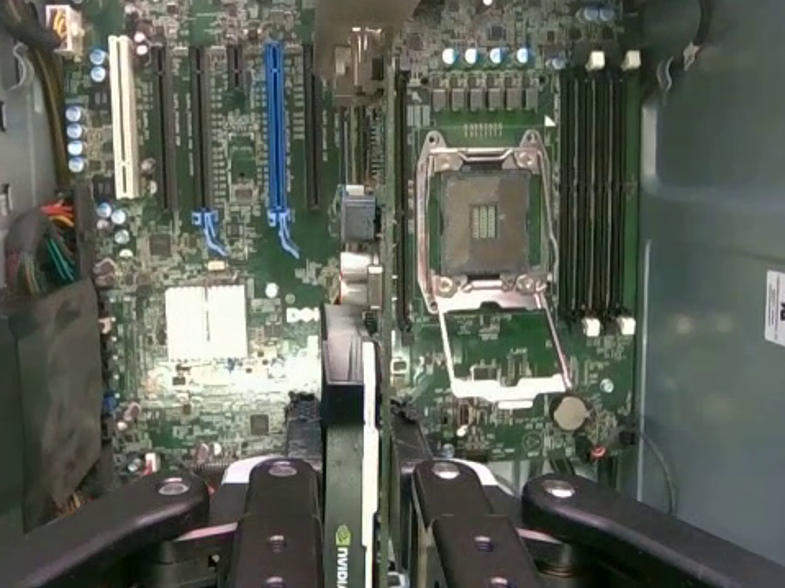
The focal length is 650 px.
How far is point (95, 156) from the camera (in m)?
0.354
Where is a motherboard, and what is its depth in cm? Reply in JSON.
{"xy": [226, 164], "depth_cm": 35.8}
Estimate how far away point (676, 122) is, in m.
0.338
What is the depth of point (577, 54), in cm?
35.9
